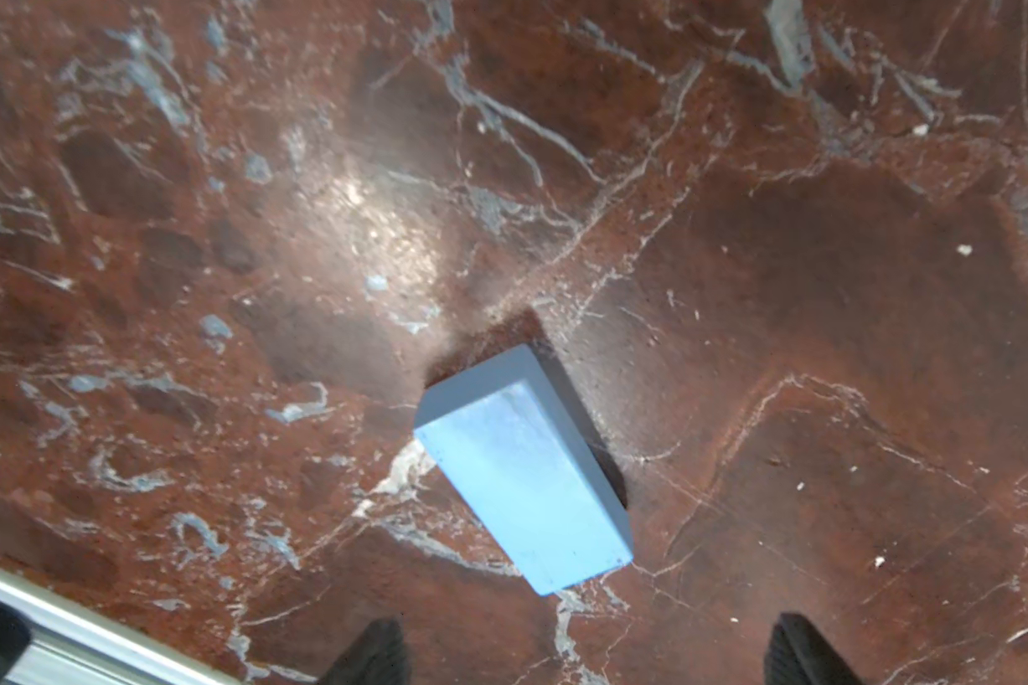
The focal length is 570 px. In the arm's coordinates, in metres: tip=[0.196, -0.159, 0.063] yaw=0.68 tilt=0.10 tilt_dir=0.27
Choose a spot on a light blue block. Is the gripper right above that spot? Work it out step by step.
Light blue block: at (526, 469)
Spot straight below the gripper: (572, 466)
Offset right in the image ≈ -0.011 m
Offset up in the image ≈ 0.001 m
Image right, in the arm's axes = (cos(yaw), sin(yaw)) = (cos(0.68), sin(0.68)) = (0.778, 0.629)
Image up, in the arm's axes = (-sin(yaw), cos(yaw)) = (-0.629, 0.778)
Move = offset right * image right + offset up * image up = -0.011 * (0.778, 0.629) + 0.001 * (-0.629, 0.778) = (-0.009, -0.006) m
Target = tip + move = (0.196, -0.159) + (-0.009, -0.006) = (0.187, -0.165) m
Length of the move = sqrt((-0.009)^2 + (-0.006)^2) = 0.011 m
Lined up (within 0.02 m)? 0.011 < 0.02, so yes
